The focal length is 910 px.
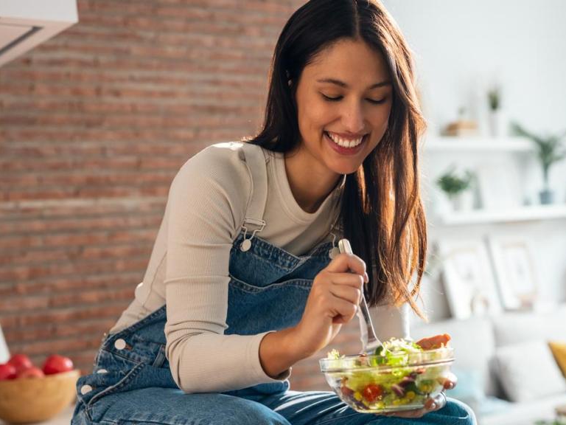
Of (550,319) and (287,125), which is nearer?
(287,125)

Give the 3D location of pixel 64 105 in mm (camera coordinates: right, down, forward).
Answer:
(-1071, -522, 4484)

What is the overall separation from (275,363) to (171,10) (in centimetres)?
374

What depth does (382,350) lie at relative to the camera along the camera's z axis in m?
1.34

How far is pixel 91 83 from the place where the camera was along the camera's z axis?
4564mm

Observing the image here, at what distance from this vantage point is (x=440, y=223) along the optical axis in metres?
5.81

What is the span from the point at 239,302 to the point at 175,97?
3262 millimetres

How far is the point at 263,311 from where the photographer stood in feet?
5.70

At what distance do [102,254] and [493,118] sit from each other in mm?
3032

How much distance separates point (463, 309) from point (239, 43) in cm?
224

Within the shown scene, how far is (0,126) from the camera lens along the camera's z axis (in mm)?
4315

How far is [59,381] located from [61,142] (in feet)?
5.31

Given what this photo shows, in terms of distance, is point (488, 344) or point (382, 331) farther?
point (488, 344)

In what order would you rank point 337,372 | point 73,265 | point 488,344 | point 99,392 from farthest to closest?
point 488,344
point 73,265
point 99,392
point 337,372

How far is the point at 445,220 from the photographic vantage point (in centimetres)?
572

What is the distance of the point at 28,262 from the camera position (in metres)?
4.36

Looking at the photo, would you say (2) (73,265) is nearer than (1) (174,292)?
No

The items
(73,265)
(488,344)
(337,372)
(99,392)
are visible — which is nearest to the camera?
(337,372)

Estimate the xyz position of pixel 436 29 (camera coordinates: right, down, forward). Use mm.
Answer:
(1050, -1251, 6187)

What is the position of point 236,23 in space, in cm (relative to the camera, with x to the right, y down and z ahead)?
(-26, -105, 507)

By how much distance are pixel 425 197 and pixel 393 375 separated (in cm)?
443

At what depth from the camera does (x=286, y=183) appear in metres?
1.68

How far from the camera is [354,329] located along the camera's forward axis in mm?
5390
